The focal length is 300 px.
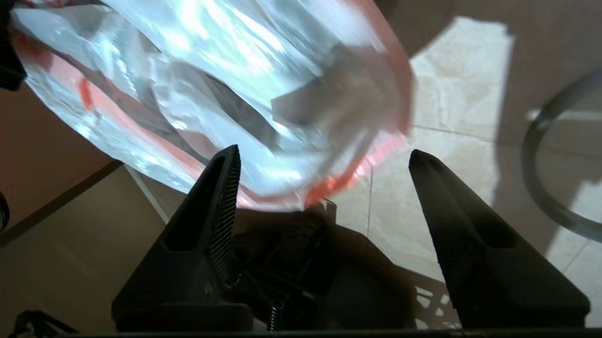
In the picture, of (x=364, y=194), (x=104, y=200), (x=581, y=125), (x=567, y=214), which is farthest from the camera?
(x=104, y=200)

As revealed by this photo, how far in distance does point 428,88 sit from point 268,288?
1.334ft

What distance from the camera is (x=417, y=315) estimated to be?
0.719 metres

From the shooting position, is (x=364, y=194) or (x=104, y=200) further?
(x=104, y=200)

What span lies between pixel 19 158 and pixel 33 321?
0.306 metres

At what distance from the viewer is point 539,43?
0.310 m

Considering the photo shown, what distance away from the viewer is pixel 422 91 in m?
0.398

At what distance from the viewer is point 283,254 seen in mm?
590

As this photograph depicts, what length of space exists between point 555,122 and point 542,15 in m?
0.122

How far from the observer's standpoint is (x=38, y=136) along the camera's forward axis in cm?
60.8

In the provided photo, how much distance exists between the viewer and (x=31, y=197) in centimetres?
61.0

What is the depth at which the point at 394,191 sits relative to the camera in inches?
20.62

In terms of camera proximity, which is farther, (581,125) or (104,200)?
(104,200)

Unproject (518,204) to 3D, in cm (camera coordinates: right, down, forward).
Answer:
(30.6, 5.1, 42.8)

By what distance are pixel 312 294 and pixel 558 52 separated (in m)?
0.472

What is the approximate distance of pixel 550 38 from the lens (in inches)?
11.96

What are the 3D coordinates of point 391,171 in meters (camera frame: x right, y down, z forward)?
(0.145, 0.003, 0.501)

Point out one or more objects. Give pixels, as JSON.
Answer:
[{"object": "grey hoop", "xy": [545, 173]}]
